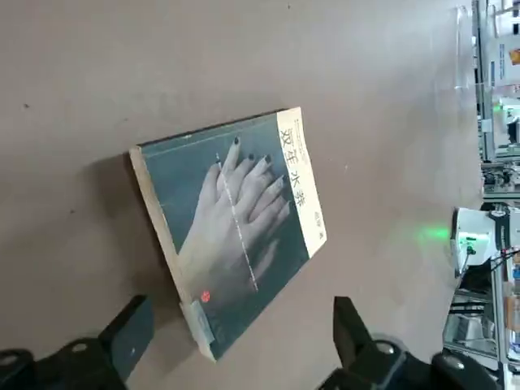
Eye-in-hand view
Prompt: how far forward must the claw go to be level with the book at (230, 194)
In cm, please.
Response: 10.7 cm

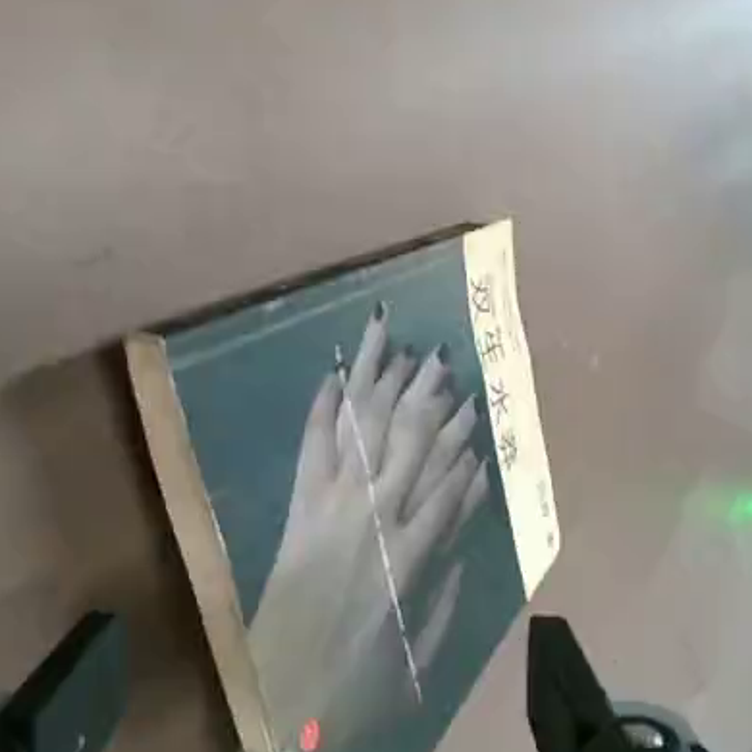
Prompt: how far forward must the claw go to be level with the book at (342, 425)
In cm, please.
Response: 7.0 cm

